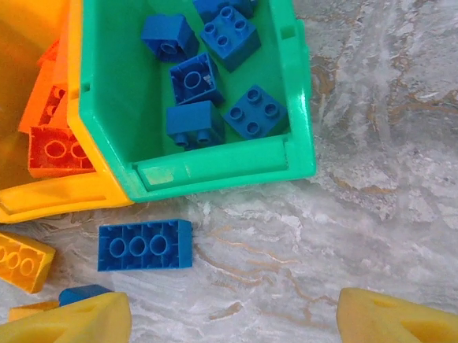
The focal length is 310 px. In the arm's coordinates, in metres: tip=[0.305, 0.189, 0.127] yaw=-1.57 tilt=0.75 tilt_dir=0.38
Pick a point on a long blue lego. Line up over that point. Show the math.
Long blue lego: pixel (143, 245)
Going straight down, the gripper lands at: (290, 284)
Offset right in the image ~ -0.098 m
Offset up in the image ~ 0.026 m
Image right, in the arm's axes = (cos(yaw), sin(yaw)) = (cos(-1.57), sin(-1.57)) = (0.001, -1.000)
Image up, in the arm's axes = (-sin(yaw), cos(yaw)) = (1.000, 0.001)
Move = offset right * image right + offset up * image up = -0.098 * (0.001, -1.000) + 0.026 * (1.000, 0.001) = (0.026, 0.098) m
New position = tip + move = (0.305, 0.189) + (0.026, 0.098) = (0.331, 0.287) m
Distance to move = sqrt(0.026**2 + 0.098**2) = 0.101 m
Lined up before moving (within 0.02 m)? 0.101 >= 0.02, so no
